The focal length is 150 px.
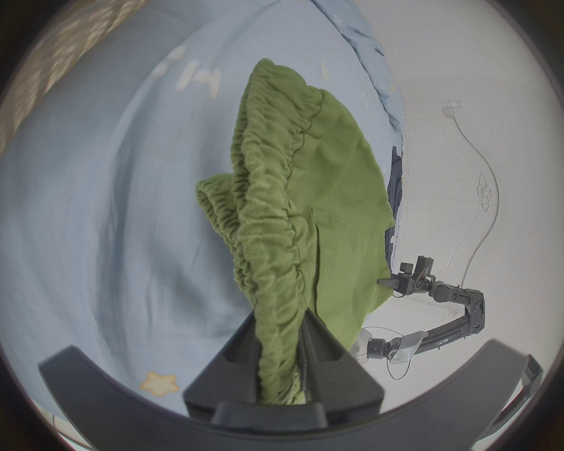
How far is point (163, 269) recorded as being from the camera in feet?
0.258

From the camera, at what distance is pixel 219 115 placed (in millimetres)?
90

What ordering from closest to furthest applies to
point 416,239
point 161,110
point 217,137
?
point 161,110 → point 217,137 → point 416,239

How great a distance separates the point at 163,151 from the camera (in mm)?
71

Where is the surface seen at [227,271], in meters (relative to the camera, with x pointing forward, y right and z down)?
(0.110, -0.041, 0.035)

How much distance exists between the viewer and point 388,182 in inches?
19.06

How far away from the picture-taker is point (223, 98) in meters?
0.089

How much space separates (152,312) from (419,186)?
1.193 metres

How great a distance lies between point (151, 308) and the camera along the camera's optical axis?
7.2cm

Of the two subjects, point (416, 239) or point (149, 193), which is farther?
point (416, 239)

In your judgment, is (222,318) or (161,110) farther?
(222,318)

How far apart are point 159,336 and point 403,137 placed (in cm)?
141.3

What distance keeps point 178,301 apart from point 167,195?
7.1 centimetres

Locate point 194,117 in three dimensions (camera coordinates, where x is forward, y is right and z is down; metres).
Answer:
(0.079, -0.058, -0.071)

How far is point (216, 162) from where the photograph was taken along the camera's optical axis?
0.095 meters

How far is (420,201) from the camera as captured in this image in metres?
0.723

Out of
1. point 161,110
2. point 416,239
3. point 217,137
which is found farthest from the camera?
point 416,239

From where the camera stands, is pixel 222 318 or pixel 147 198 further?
pixel 222 318

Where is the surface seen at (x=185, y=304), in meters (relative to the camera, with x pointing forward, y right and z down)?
(0.089, -0.067, 0.055)

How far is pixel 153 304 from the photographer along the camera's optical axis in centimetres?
7.3

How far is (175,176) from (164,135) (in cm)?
2.7

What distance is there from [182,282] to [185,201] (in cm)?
5.4

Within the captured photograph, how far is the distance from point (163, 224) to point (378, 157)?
0.499m
